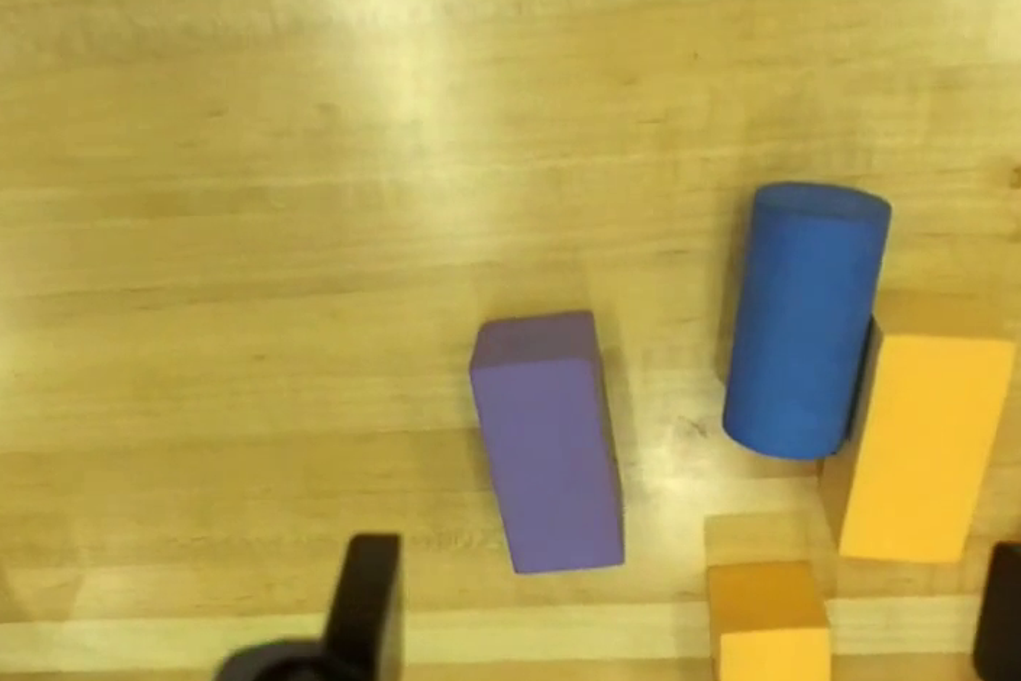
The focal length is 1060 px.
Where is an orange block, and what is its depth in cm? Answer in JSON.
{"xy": [902, 478], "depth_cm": 32.1}
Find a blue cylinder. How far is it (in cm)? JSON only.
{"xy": [820, 222], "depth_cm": 28.7}
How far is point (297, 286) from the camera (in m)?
0.349
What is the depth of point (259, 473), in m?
0.387
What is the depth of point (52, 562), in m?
0.416
